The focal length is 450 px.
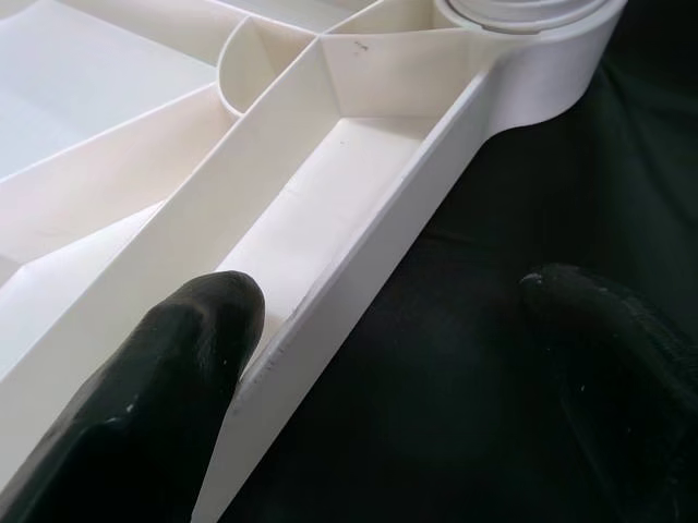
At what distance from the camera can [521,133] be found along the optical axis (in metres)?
0.145

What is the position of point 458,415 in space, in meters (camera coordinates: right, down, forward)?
(0.025, 0.037, 0.106)

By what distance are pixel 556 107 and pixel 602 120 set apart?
0.70 inches

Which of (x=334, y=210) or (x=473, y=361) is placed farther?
(x=334, y=210)

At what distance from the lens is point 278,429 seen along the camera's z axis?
104mm

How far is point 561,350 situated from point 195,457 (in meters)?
0.066

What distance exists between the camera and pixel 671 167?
0.132m

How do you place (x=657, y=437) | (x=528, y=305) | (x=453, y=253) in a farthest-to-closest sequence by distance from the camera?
(x=453, y=253)
(x=528, y=305)
(x=657, y=437)

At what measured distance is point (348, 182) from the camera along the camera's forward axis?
0.509 feet

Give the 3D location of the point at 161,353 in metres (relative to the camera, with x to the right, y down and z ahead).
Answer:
(-0.027, 0.013, 0.062)

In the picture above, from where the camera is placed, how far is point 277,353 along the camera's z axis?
0.086m

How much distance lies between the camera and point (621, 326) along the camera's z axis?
0.222 ft

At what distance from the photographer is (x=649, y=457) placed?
6.1 cm

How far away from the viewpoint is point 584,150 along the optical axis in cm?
14.0

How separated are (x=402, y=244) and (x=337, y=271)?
0.035 metres

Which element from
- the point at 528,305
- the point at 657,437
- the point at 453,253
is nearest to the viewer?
the point at 657,437

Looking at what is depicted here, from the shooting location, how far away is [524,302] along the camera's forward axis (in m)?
0.097

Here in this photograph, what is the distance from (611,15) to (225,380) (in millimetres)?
132

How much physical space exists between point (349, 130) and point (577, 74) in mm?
78

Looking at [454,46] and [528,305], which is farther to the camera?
[454,46]

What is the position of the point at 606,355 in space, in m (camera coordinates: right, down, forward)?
(0.040, 0.015, 0.070)

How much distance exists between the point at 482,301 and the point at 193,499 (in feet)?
0.270

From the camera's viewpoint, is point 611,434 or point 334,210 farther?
point 334,210
